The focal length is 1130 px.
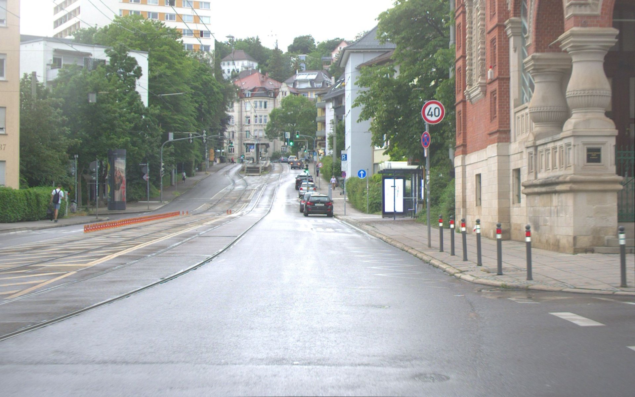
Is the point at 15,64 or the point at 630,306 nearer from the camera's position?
the point at 630,306

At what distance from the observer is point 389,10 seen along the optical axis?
5020 cm

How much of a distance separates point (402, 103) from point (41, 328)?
38.1 m

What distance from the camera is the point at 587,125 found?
74.7 feet

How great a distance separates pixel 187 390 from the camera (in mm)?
7864

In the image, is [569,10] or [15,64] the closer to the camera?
[569,10]

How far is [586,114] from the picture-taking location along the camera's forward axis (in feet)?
75.5

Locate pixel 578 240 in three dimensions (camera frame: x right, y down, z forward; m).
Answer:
(5.36, 0.92, 23.06)

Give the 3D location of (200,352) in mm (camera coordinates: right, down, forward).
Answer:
(-984, 1338, 9691)

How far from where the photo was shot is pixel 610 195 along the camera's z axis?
74.6 ft

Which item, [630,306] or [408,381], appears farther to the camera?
[630,306]

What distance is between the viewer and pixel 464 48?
44.8 m

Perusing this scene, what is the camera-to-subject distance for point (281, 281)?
17.4 m

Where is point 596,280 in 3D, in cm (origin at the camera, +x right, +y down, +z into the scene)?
(421, 128, 1697)

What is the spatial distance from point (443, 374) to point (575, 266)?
11717mm

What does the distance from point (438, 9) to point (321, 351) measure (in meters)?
43.9

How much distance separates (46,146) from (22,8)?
1068 centimetres

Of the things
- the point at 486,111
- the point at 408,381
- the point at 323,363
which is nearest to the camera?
the point at 408,381

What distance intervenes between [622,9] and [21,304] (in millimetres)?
17940

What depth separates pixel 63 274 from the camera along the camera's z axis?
19.1 metres

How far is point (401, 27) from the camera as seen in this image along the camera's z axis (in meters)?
50.0

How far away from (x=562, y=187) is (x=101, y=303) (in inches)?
507

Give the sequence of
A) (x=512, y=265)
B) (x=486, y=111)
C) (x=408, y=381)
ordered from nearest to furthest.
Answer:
(x=408, y=381), (x=512, y=265), (x=486, y=111)
